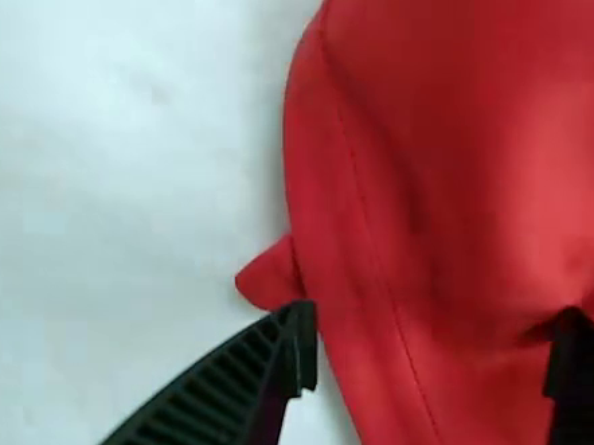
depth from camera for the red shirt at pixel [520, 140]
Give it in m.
Around 0.12 m.
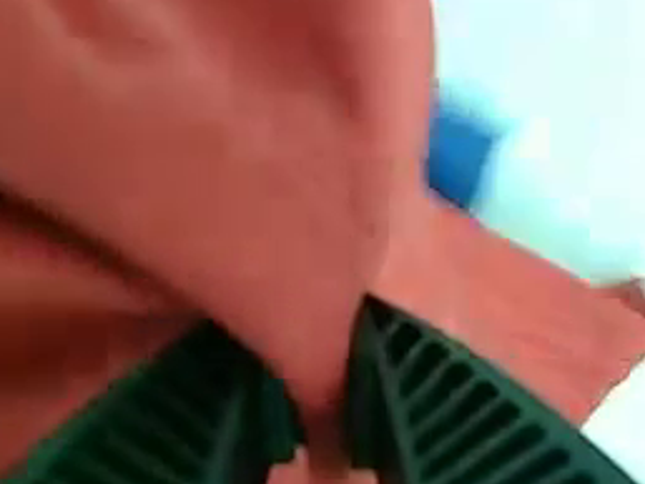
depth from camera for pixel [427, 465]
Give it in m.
Around 0.10 m.
